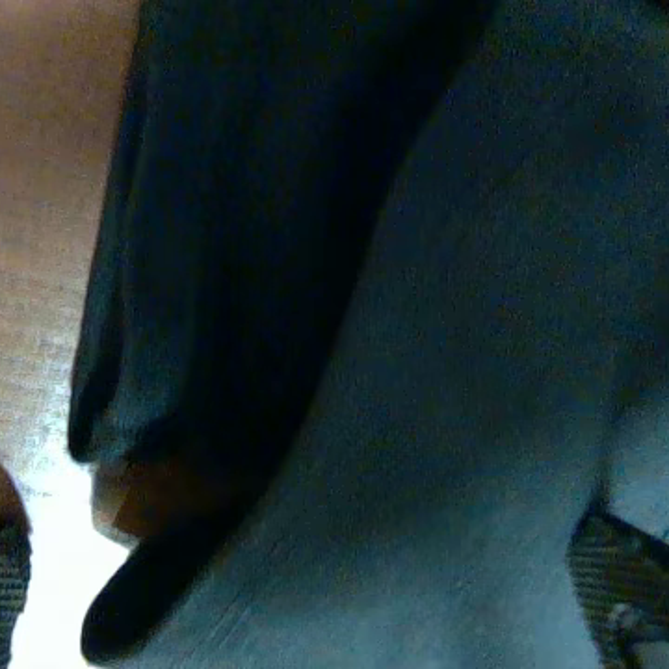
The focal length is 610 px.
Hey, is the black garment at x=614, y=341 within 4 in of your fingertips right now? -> yes
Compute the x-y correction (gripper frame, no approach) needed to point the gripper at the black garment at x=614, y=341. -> 2.0 in right, 1.1 in up
